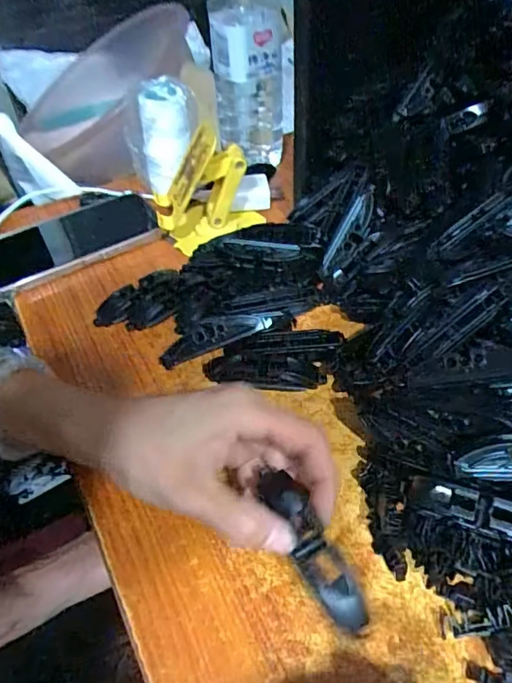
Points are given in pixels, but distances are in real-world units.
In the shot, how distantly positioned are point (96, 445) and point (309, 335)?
182 mm

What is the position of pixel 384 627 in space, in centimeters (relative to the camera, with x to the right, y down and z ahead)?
(6.4, 14.0, 25.9)

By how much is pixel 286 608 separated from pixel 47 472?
653 mm

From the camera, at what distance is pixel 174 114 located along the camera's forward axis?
46.9 cm

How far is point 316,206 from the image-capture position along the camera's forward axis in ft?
1.418

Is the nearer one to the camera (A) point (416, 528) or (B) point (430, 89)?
(A) point (416, 528)

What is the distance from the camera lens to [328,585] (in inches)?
9.08

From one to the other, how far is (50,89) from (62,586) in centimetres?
98.7

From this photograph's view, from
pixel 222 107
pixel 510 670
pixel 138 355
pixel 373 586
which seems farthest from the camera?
pixel 222 107

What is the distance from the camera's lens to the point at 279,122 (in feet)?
1.772

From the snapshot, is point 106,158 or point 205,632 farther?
point 106,158

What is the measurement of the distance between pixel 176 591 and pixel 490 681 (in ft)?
0.504

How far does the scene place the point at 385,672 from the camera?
246 mm

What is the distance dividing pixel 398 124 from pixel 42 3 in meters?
1.312

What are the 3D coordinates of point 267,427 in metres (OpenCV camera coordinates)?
(0.005, 0.039, 0.235)

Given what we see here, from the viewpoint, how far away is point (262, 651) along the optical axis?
0.255m

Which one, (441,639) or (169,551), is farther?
(169,551)

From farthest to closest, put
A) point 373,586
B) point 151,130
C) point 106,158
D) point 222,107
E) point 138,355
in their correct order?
point 106,158, point 222,107, point 151,130, point 138,355, point 373,586

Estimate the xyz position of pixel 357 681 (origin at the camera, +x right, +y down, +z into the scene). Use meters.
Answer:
(0.047, 0.157, 0.244)

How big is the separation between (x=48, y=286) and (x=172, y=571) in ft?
0.896

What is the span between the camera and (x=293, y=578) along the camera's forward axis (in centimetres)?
27.6

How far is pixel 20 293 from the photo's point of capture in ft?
1.456

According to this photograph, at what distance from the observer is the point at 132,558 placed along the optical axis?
11.31 inches
